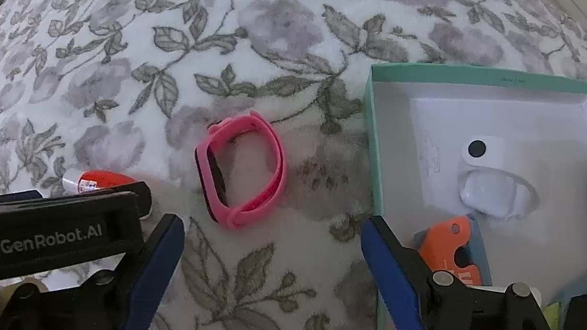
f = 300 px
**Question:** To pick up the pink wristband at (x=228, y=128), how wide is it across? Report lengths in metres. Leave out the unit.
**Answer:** 0.046

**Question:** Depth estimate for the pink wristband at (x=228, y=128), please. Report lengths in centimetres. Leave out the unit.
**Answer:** 17.1

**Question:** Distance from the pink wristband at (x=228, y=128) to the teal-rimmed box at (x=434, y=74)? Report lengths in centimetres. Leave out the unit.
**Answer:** 12.9

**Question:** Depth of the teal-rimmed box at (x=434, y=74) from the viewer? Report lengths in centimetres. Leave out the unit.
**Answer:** 15.7

